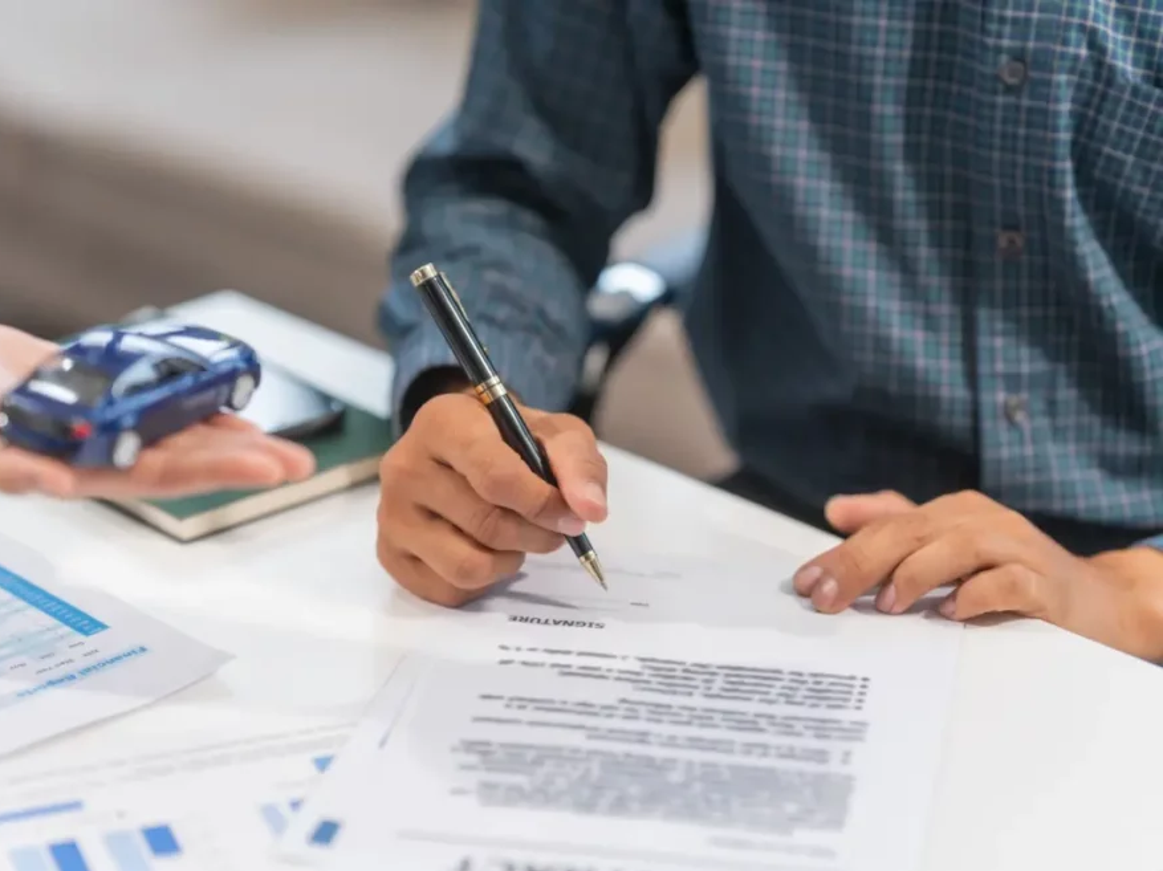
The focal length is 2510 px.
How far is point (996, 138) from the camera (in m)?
1.159
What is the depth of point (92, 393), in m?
0.857
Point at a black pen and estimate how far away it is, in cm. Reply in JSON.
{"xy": [491, 390], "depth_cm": 100.3}
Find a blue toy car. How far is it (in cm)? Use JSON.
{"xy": [127, 391], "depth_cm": 86.1}
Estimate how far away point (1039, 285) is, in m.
1.185
